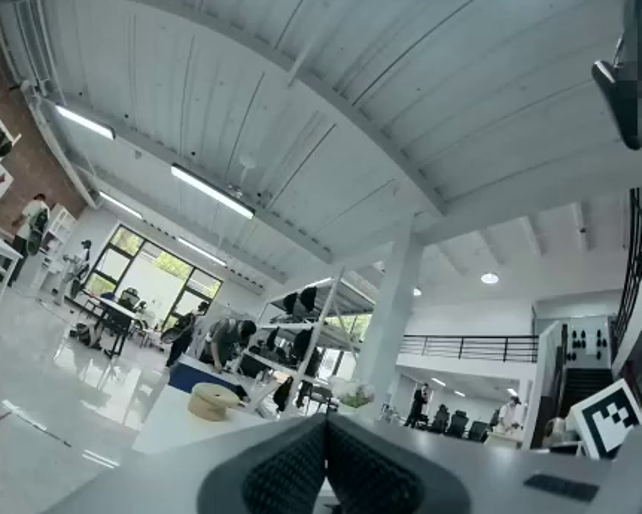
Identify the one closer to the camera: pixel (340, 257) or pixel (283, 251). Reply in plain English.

I'd say pixel (340, 257).

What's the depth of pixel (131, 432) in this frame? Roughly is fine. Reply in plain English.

Depth: 115 cm.

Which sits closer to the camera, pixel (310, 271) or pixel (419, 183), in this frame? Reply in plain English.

Pixel (419, 183) is the nearer one.

